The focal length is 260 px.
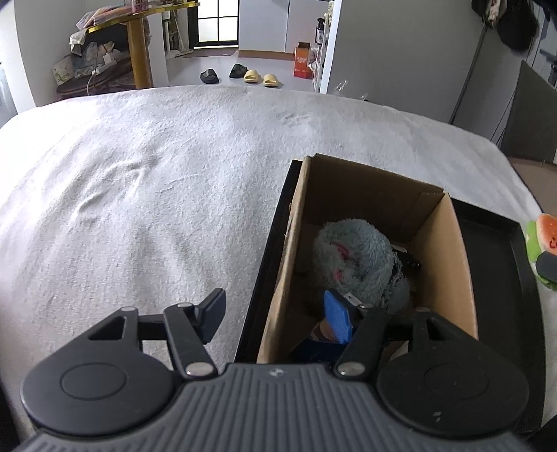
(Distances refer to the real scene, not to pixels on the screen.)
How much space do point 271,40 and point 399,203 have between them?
2467mm

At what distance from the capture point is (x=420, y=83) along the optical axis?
1.167 m

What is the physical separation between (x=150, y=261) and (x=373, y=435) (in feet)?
0.870

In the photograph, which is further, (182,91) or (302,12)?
(302,12)

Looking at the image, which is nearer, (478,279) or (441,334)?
(441,334)

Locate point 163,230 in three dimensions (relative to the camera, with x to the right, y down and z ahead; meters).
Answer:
(-0.128, -0.001, 0.277)

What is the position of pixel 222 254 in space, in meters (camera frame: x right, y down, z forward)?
(-0.054, 0.023, 0.260)

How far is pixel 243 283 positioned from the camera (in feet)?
0.794

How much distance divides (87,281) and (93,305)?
0.033 meters

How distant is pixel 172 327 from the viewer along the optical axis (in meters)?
0.079

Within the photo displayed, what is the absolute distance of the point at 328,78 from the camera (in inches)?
50.04

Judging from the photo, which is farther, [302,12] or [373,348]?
[302,12]

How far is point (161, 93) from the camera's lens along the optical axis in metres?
0.532

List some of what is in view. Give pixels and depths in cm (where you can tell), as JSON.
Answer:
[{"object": "white-covered bed", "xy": [156, 173], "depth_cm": 34.8}, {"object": "daylit window", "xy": [218, 21]}]

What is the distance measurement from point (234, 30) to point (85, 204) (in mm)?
2877

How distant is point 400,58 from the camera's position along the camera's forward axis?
1078mm

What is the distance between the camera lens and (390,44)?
1026 mm

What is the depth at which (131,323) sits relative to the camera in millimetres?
79
